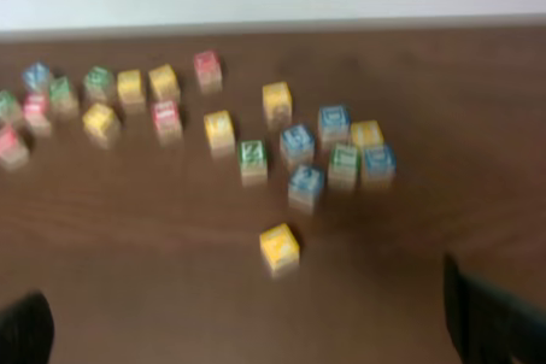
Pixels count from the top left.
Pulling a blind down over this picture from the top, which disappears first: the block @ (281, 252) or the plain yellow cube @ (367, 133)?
the plain yellow cube
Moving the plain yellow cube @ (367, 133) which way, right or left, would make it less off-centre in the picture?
left
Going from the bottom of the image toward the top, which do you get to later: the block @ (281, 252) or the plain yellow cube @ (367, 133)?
the plain yellow cube
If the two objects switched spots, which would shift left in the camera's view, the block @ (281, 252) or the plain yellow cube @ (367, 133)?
the plain yellow cube
